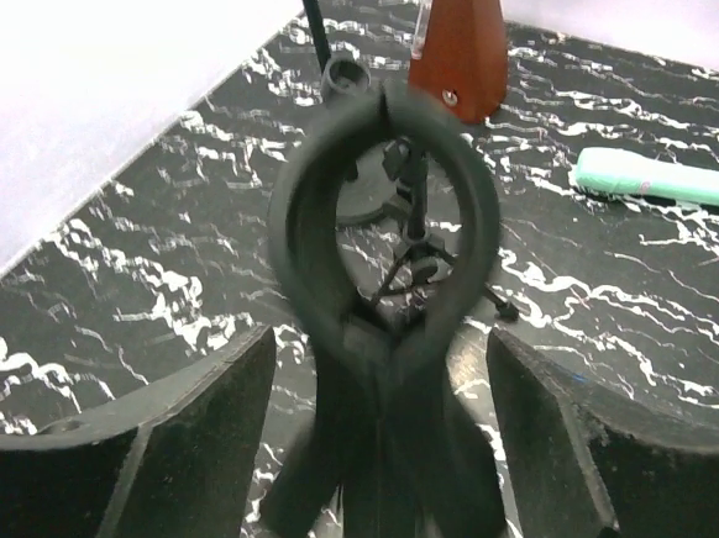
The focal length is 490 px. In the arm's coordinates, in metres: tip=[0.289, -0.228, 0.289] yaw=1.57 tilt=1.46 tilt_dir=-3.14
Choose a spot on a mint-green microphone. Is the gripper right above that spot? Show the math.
Mint-green microphone: pixel (605, 170)
Spot straight below the gripper: (408, 495)
Gap right in the image: about 0.211 m
Gap up in the image: about 0.297 m
Image right, in the arm's axes = (cos(yaw), sin(yaw)) = (cos(1.57), sin(1.57)) = (0.001, 1.000)
Image up, in the arm's axes = (-sin(yaw), cos(yaw)) = (-1.000, 0.001)
Move = gap right * image right + gap up * image up = 0.211 * (0.001, 1.000) + 0.297 * (-1.000, 0.001) = (-0.297, 0.211) m
Target = tip + move = (0.289, -0.228) + (-0.297, 0.211) = (-0.008, -0.017) m
Distance to move = sqrt((-0.297)^2 + 0.211^2) = 0.364 m
Lined up (within 0.02 m)? 0.364 >= 0.02, so no
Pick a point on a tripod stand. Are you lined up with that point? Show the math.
Tripod stand: pixel (418, 251)
Spot straight below the gripper: (408, 495)
Gap right in the image: about 0.015 m
Gap up in the image: about 0.168 m
Image right, in the arm's axes = (cos(yaw), sin(yaw)) = (cos(1.57), sin(1.57)) = (0.001, 1.000)
Image up, in the arm's axes = (-sin(yaw), cos(yaw)) = (-1.000, 0.001)
Move = gap right * image right + gap up * image up = 0.015 * (0.001, 1.000) + 0.168 * (-1.000, 0.001) = (-0.168, 0.015) m
Target = tip + move = (0.289, -0.228) + (-0.168, 0.015) = (0.121, -0.213) m
Distance to move = sqrt((-0.168)^2 + 0.015^2) = 0.169 m
Lined up (within 0.02 m)? 0.169 >= 0.02, so no
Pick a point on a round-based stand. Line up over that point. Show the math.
Round-based stand: pixel (366, 190)
Spot straight below the gripper: (408, 495)
Gap right in the image: about -0.037 m
Gap up in the image: about 0.305 m
Image right, in the arm's axes = (cos(yaw), sin(yaw)) = (cos(1.57), sin(1.57)) = (0.001, 1.000)
Image up, in the arm's axes = (-sin(yaw), cos(yaw)) = (-1.000, 0.001)
Move = gap right * image right + gap up * image up = -0.037 * (0.001, 1.000) + 0.305 * (-1.000, 0.001) = (-0.305, -0.037) m
Target = tip + move = (0.289, -0.228) + (-0.305, -0.037) = (-0.016, -0.265) m
Distance to move = sqrt((-0.305)^2 + (-0.037)^2) = 0.307 m
Lined up already (within 0.02 m)? 0.307 >= 0.02, so no
